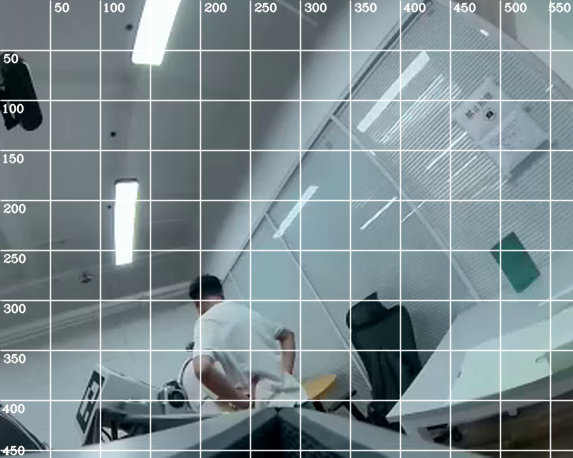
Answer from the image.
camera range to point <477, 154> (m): 1.3
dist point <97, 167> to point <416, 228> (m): 3.3
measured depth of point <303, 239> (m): 2.3
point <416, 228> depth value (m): 1.5
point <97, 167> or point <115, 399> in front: point <115, 399>
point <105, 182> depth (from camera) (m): 2.7
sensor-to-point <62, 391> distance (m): 2.2
